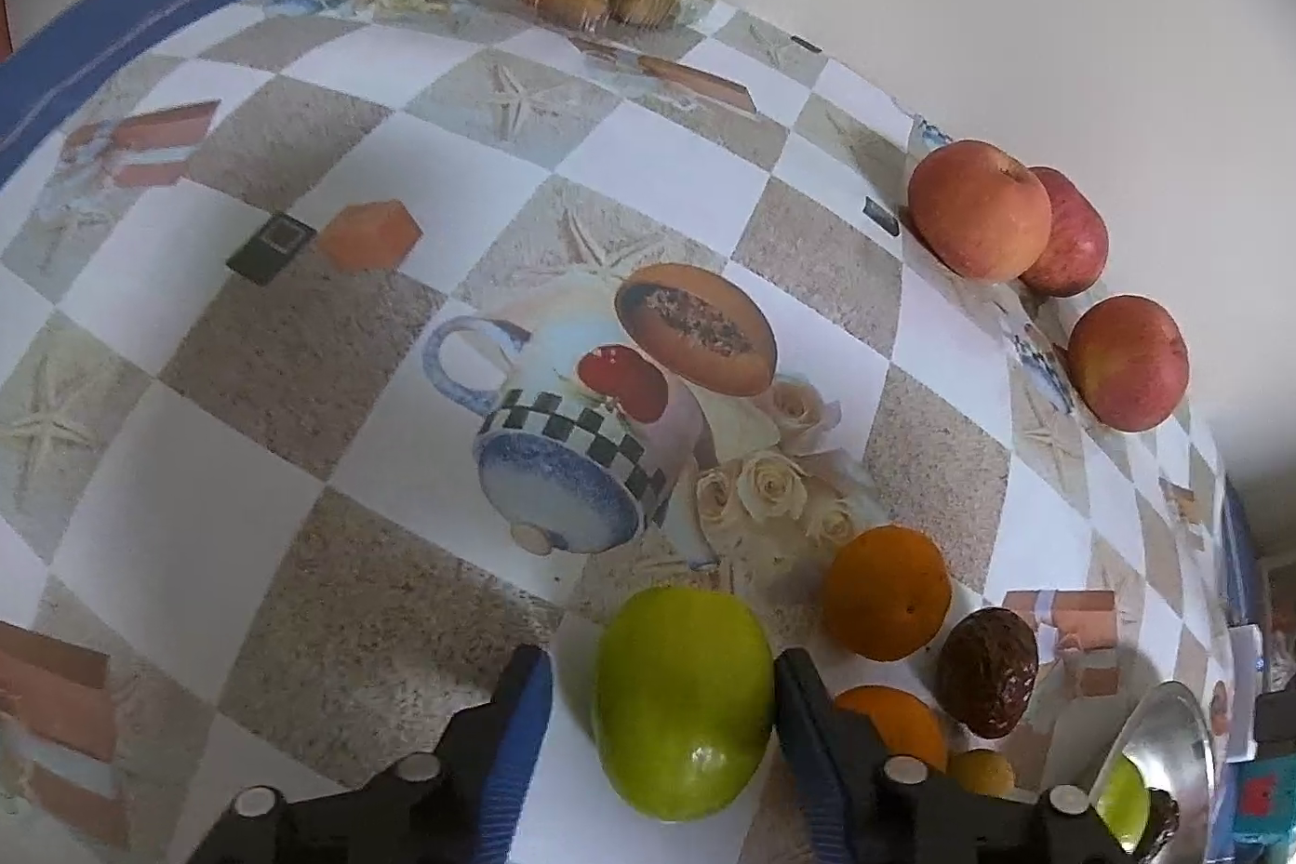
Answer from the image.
Is it wrong to say the orange at pixel <886, 594> isn't to the left of the green fruit at pixel <684, 678>?
Options: no | yes

no

To centre the dark brown fruit at pixel <989, 657> in the next shot, should the wrist yaw left or right?
Options: left | right

right

Would panning the wrist camera slightly right bring the orange at pixel <886, 594> nearer the image centre?
Options: yes | no

yes

If you average the pixel positions of the dark brown fruit at pixel <989, 657> and the green fruit at pixel <684, 678>, is the result to the right or left of the green fruit at pixel <684, 678>?
Options: left | right

right

